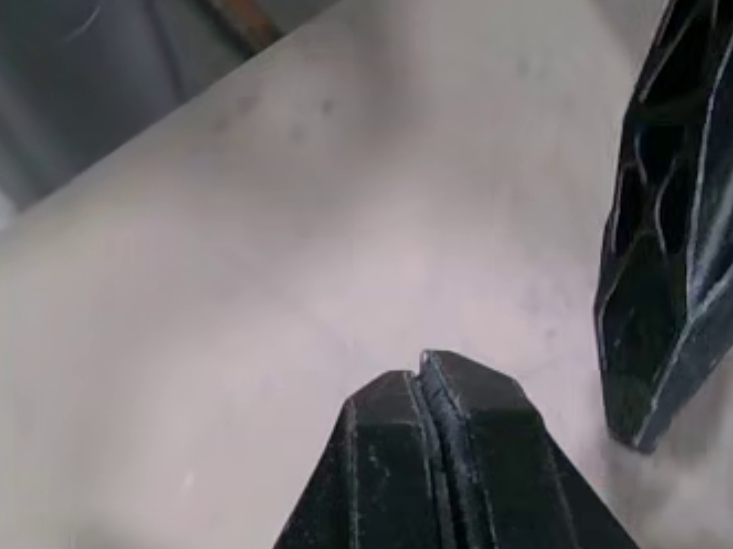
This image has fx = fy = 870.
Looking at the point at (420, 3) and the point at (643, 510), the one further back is the point at (420, 3).
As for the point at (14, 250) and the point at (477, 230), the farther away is the point at (477, 230).
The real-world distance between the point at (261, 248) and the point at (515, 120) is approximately 7cm.
